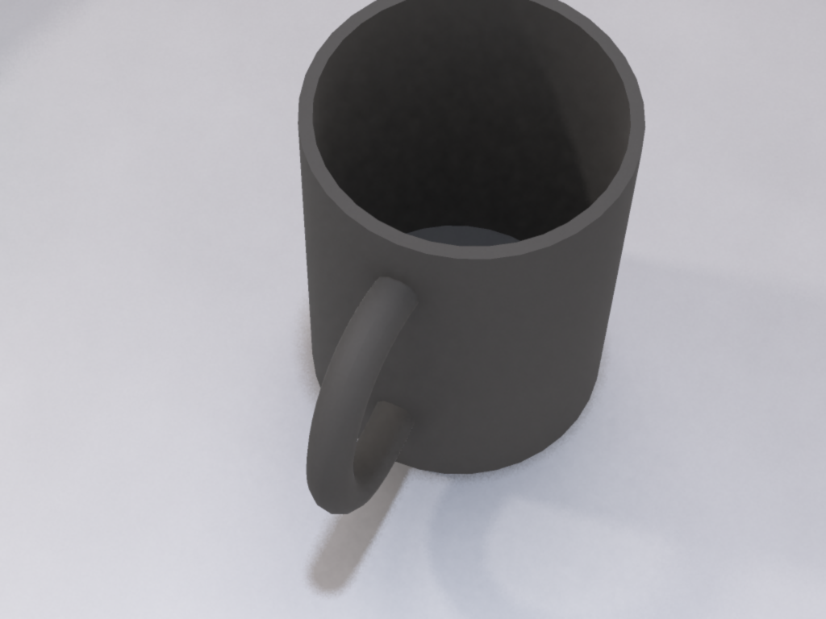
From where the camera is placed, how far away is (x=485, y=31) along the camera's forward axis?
42.6 cm

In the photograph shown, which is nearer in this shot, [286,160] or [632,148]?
[632,148]

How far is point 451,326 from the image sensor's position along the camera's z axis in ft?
1.319

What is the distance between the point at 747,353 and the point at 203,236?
0.141 metres

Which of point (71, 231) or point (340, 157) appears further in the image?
point (71, 231)

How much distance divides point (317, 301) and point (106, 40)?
0.132 meters

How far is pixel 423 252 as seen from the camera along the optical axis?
1.247 feet

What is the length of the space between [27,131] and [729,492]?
0.676 feet

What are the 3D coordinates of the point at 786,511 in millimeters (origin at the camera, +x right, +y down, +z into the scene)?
(89, 48, 458)

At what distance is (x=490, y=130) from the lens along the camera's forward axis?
1.500ft

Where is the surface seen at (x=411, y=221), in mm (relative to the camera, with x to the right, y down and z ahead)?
(0, -22, 488)

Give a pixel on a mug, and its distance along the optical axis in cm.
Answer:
(459, 171), 47.3 cm

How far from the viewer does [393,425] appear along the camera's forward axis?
437 mm

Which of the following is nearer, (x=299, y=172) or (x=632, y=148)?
(x=632, y=148)

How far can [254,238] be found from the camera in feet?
1.625

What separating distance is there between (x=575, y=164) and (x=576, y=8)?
0.334 feet

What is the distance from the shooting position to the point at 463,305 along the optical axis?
15.53 inches

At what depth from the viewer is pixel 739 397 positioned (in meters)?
0.473
